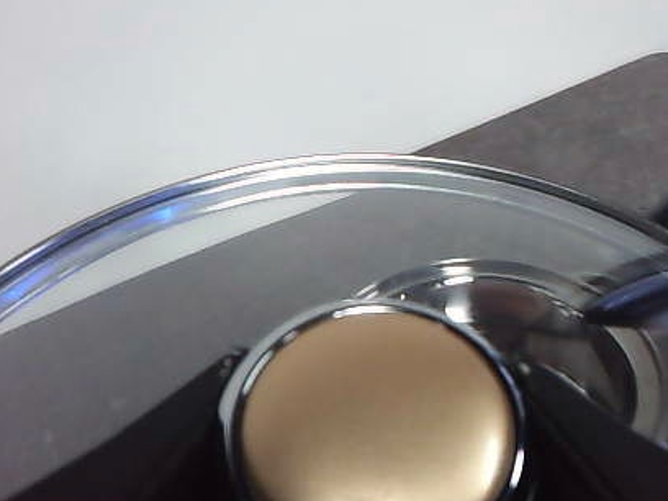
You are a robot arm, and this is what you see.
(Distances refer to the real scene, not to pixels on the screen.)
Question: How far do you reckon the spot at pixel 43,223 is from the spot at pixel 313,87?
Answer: approx 0.338 meters

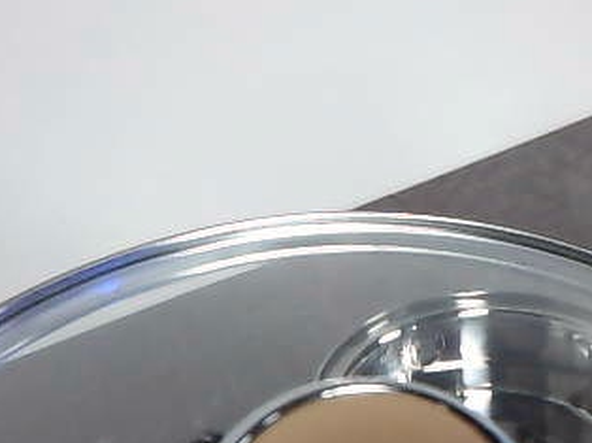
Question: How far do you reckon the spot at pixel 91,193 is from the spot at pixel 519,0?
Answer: approx 0.522 meters

